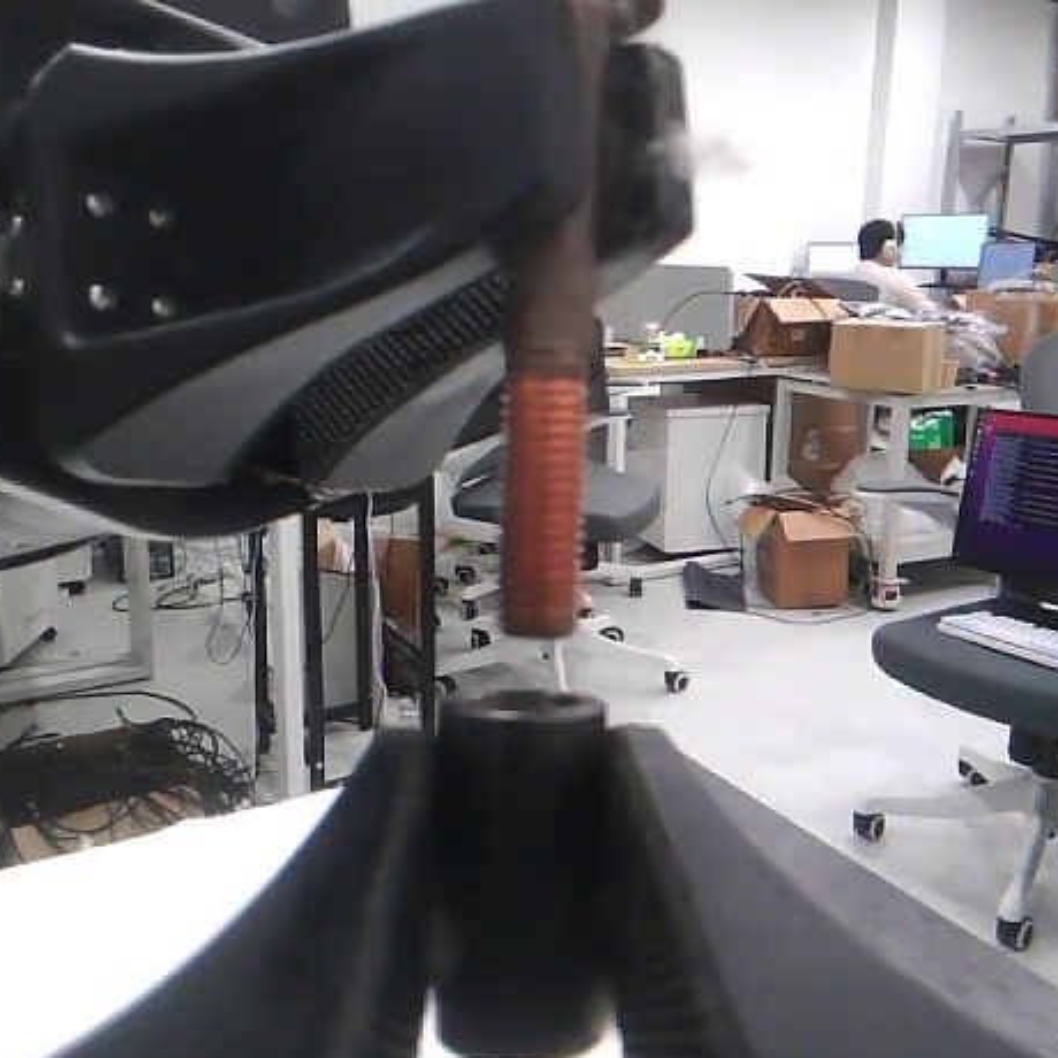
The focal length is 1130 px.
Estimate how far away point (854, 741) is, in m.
2.511
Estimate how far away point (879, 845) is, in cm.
207.4
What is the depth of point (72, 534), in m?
0.188
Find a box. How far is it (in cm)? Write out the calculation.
Position in the image: (898, 357)
Edges: (831, 356), (944, 356)
Size in the image = 944 - 831 = 113 px
Physical size ≈ 33.5 cm
Distance from the camera = focal length · physical size / size in the image = 1130 · 33.5 / 113 = 335.0 cm
